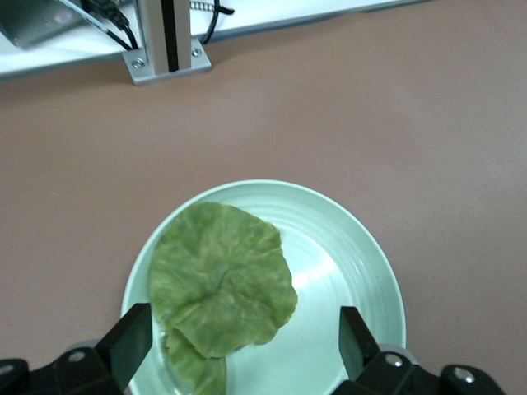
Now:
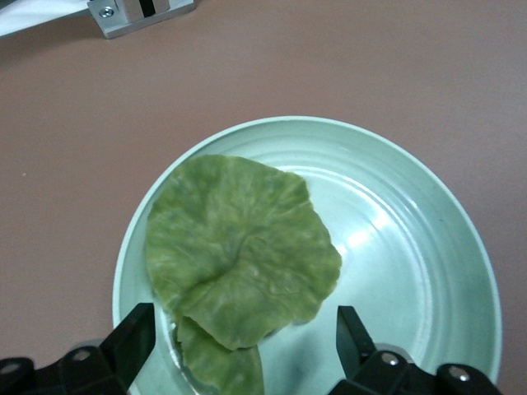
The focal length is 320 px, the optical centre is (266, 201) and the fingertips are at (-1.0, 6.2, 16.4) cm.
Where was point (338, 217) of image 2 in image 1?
[300, 263]
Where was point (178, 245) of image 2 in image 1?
[175, 272]
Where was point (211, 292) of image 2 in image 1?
[196, 312]
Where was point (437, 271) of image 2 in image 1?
[368, 315]
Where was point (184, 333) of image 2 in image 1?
[172, 341]
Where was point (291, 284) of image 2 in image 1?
[257, 312]
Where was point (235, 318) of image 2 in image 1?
[212, 334]
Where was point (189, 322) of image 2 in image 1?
[177, 333]
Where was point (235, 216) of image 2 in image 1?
[222, 252]
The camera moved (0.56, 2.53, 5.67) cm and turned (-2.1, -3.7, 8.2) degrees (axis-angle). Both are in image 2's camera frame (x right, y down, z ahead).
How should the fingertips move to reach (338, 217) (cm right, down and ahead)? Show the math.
In image 1: (300, 263)
Lens distortion: small
Without the rotation = (300, 263) rotated by (2.1, 3.7, -8.2) degrees = (328, 245)
Disparity in y = 245 - 217 = 28 px
Pixels from centre = 245 - 201 = 44 px
Depth = (focal length * move down - pixels from centre * move ahead) / disparity = (320 * 2.53 - 44 * 5.67) / 28 = (809.6 - 249.48) / 28 = 560.12 / 28 = 20.0 cm
Right of the camera = (x - centre x) * depth / focal length = (338 - 266) * 20.0 / 320 = 4.5 cm
Down from the camera = (y - centre y) * depth / focal length = (217 - 201) * 20.0 / 320 = 1.0 cm
From the fingertips = (right, down, depth) - fingertips = (4.5, 1.0, 20.0) - (-1.0, 6.2, 16.4) = (5.5, -5.2, 3.6) cm
Between the fingers? no
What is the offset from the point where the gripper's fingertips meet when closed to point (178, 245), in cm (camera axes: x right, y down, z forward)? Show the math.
In image 1: (175, 272)
Lens distortion: small
Without the rotation = (175, 272) rotated by (2.1, 3.7, -8.2) degrees = (207, 269)
Disparity in x = 207 - 178 = 29 px
Pixels from centre = 207 - 266 = -59 px
Depth = (focal length * move right - pixels from centre * move ahead) / disparity = (320 * 0.56 - (-59) * 5.67) / 29 = (179.2 - (-334.53)) / 29 = 513.73 / 29 = 17.7 cm
Right of the camera = (x - centre x) * depth / focal length = (178 - 266) * 17.7 / 320 = -4.9 cm
Down from the camera = (y - centre y) * depth / focal length = (245 - 201) * 17.7 / 320 = 2.4 cm
From the fingertips = (right, down, depth) - fingertips = (-4.9, 2.4, 17.7) - (-1.0, 6.2, 16.4) = (-3.9, -3.8, 1.3) cm
Between the fingers? no
